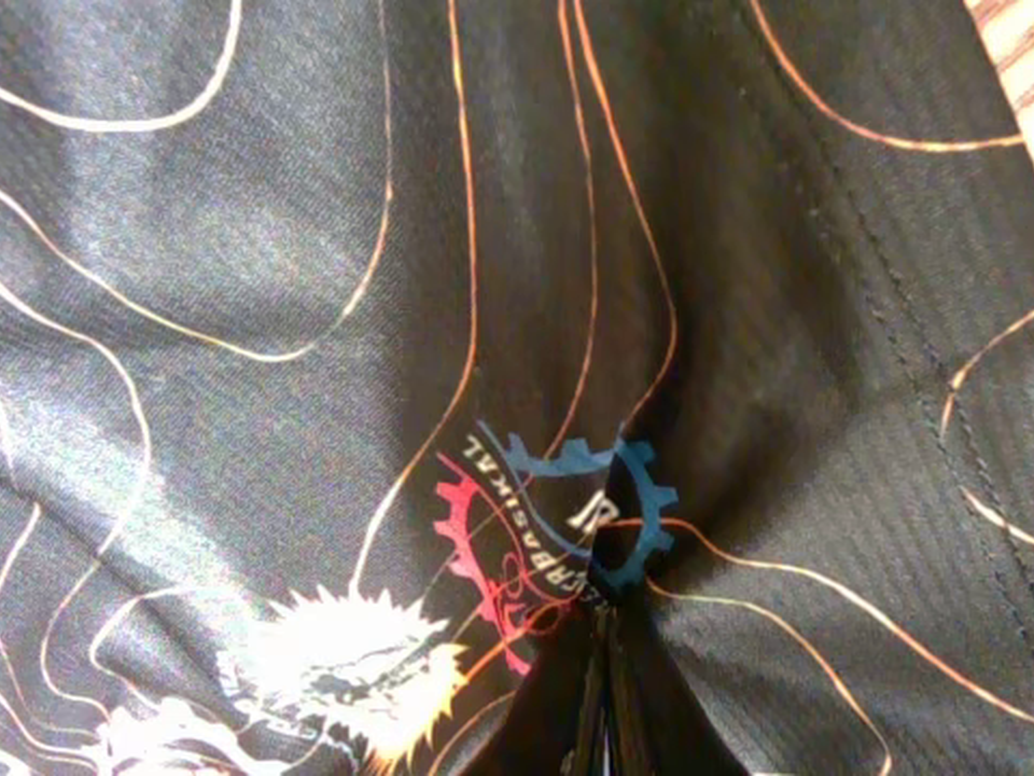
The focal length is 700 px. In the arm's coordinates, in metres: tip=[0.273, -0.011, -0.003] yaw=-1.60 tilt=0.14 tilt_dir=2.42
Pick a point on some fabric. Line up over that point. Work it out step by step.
Fabric: pixel (459, 300)
Where the gripper would land: (607, 600)
Offset right in the image: about -0.018 m
Offset up in the image: about 0.044 m
Image right, in the arm's axes = (cos(yaw), sin(yaw)) = (cos(-1.60), sin(-1.60)) = (-0.029, -1.000)
Image up, in the arm's axes = (-sin(yaw), cos(yaw)) = (1.000, -0.029)
Move = offset right * image right + offset up * image up = -0.018 * (-0.029, -1.000) + 0.044 * (1.000, -0.029) = (0.045, 0.017) m
Goal = tip + move = (0.273, -0.011) + (0.045, 0.017) = (0.318, 0.006) m
Length of the move = sqrt(0.045^2 + 0.017^2) = 0.048 m
Lined up before moving (within 0.02 m)? 0.048 >= 0.02, so no
